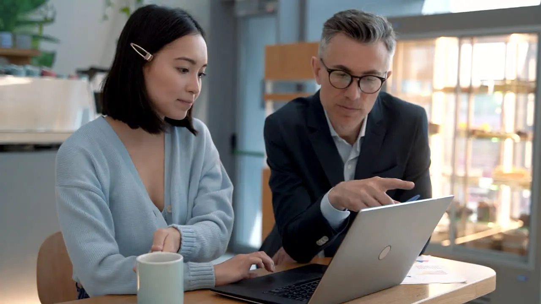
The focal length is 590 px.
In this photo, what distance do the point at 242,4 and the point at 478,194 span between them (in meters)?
2.59

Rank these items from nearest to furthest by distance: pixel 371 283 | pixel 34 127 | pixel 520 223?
pixel 371 283 → pixel 34 127 → pixel 520 223

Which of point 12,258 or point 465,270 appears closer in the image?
point 465,270

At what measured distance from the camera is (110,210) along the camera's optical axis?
1347 millimetres

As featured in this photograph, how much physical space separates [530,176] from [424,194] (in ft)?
7.25

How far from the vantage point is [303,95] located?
4.30m

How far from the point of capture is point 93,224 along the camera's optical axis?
1.25 meters

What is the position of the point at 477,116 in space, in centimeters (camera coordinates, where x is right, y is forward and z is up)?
(138, 394, 24)

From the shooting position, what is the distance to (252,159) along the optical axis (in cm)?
540

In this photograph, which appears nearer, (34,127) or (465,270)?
(465,270)

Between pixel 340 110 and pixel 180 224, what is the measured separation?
1.74ft

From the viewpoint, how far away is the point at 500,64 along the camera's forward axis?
12.3 feet

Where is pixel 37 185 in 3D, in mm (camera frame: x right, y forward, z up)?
(-989, 2506, -141)

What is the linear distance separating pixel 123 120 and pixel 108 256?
35 centimetres

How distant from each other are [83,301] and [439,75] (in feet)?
11.0

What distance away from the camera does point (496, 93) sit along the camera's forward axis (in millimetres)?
3787

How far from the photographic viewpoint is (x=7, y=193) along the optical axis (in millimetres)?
2393

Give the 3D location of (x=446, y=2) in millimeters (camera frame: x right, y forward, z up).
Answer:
(1261, 4223, 1070)

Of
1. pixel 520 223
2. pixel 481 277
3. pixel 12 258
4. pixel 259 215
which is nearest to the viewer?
pixel 481 277

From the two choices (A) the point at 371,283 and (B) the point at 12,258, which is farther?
(B) the point at 12,258

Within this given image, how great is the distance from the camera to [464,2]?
412 centimetres

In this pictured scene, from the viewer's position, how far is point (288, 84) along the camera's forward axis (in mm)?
4746

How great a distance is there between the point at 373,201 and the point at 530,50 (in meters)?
2.83
